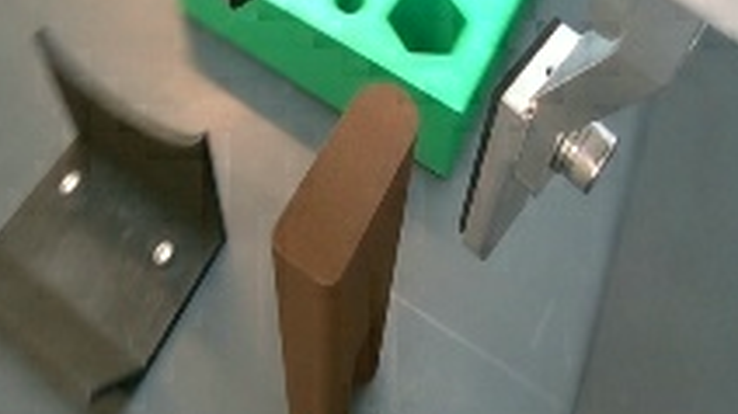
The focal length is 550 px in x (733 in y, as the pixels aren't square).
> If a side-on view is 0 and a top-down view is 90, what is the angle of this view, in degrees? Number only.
56
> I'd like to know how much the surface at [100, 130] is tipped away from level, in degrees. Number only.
89
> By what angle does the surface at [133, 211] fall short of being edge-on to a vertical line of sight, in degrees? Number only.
89
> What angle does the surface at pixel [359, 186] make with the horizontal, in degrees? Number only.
0
